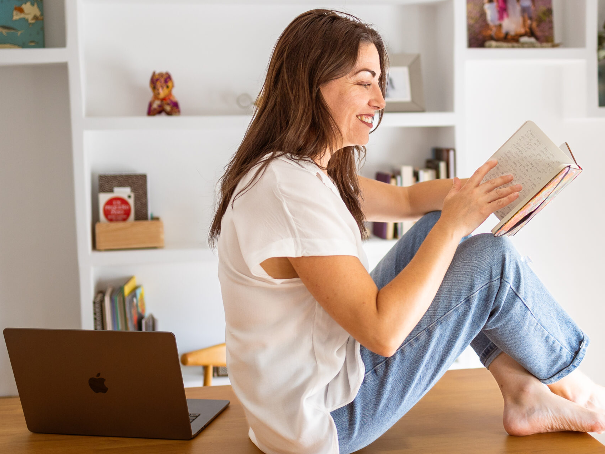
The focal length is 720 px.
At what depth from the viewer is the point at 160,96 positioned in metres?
2.39

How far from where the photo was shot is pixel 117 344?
1491mm

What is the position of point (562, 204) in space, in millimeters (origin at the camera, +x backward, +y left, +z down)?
(-2687, -987, -86)

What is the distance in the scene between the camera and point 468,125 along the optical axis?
2625mm

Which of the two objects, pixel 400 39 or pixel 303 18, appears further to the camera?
pixel 400 39

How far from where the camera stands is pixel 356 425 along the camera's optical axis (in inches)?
56.4

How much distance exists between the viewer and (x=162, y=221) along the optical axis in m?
2.49

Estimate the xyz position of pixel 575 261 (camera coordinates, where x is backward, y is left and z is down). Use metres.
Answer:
(-2.71, -1.05, 0.13)

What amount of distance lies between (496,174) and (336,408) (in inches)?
22.2

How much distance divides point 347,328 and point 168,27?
1.57 meters

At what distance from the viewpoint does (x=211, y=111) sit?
2544mm

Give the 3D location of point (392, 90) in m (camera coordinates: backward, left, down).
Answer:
(-2.46, -0.31, -0.47)

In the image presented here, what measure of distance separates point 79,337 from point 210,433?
36cm

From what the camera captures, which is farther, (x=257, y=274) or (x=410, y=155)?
(x=410, y=155)

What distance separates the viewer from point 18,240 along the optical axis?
8.39 ft

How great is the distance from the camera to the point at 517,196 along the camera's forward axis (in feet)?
4.42

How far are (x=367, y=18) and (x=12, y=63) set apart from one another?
46.6 inches

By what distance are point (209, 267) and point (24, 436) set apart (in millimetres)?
1036

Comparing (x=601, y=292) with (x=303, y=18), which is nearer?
(x=303, y=18)

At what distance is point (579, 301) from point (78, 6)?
81.3 inches

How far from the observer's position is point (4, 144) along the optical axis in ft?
8.25
